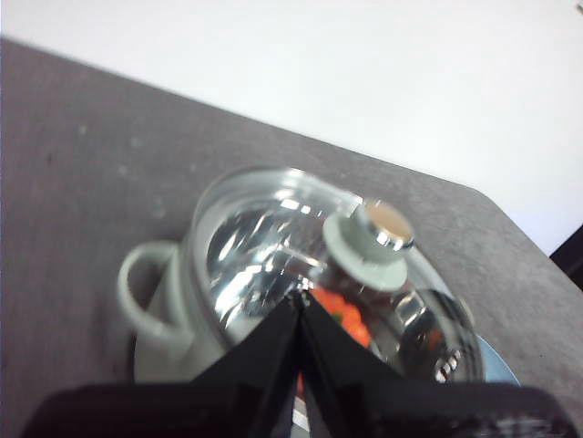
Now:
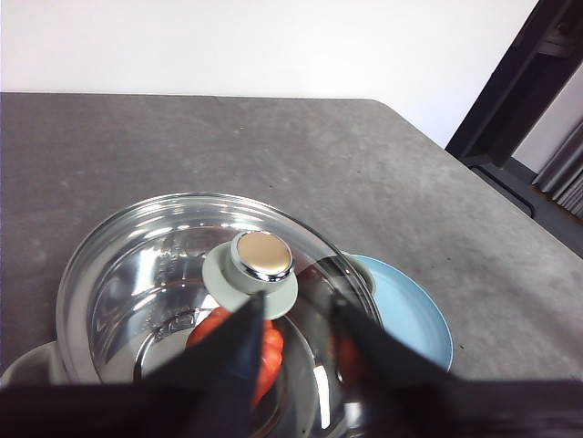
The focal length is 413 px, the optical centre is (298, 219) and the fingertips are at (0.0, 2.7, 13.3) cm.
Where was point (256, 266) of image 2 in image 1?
[380, 225]
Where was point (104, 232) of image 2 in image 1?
[239, 178]
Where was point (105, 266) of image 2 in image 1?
[234, 207]
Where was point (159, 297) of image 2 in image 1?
[262, 273]
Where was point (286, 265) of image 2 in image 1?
[404, 240]
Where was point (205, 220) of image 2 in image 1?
[324, 210]
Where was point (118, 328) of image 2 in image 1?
[225, 276]
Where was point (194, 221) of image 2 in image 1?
[315, 207]
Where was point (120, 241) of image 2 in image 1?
[250, 197]
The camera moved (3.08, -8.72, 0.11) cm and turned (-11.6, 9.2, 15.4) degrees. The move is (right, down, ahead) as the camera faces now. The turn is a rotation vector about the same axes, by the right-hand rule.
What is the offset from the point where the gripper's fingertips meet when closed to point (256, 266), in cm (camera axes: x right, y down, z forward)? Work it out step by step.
Same point in image 1: (380, 225)
Lens distortion: small
Corrected for the turn = (380, 225) rotated by (11.6, -9.2, -15.4) degrees = (302, 129)
Disparity in y = 129 - 266 = -137 px
Pixels from centre = 129 - 219 = -90 px
Depth = (focal length · move down - pixels from centre · move ahead) / disparity = (413 · (-8.72) - (-90) · 0.11) / (-137) = (-3601.36 - (-9.9)) / (-137) = -3591.46 / (-137) = 26.2 cm
Right of the camera = (x - centre x) · depth / focal length = (256 - 298) · 26.2 / 413 = -2.7 cm
Down from the camera = (y - centre y) · depth / focal length = (266 - 219) · 26.2 / 413 = 3.0 cm
From the fingertips = (right, down, depth) - fingertips = (-2.7, 3.0, 26.2) - (0.0, 2.7, 13.3) = (-2.7, 0.3, 12.9) cm
Is that point where the fingertips would close? no
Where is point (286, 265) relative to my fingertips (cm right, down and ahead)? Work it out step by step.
Same point in image 1: (404, 240)
Lens distortion: small
Corrected for the turn = (404, 240) rotated by (11.6, -9.2, -15.4) degrees = (328, 137)
Disparity in y = 137 - 265 = -128 px
Pixels from centre = 137 - 219 = -82 px
Depth = (focal length · move down - pixels from centre · move ahead) / disparity = (413 · (-8.72) - (-82) · 0.11) / (-128) = (-3601.36 - (-9.02)) / (-128) = -3592.34 / (-128) = 28.1 cm
Right of the camera = (x - centre x) · depth / focal length = (286 - 298) · 28.1 / 413 = -0.8 cm
Down from the camera = (y - centre y) · depth / focal length = (265 - 219) · 28.1 / 413 = 3.1 cm
From the fingertips = (right, down, depth) - fingertips = (-0.8, 3.1, 28.1) - (0.0, 2.7, 13.3) = (-0.8, 0.4, 14.8) cm
Is that point where the fingertips would close? no
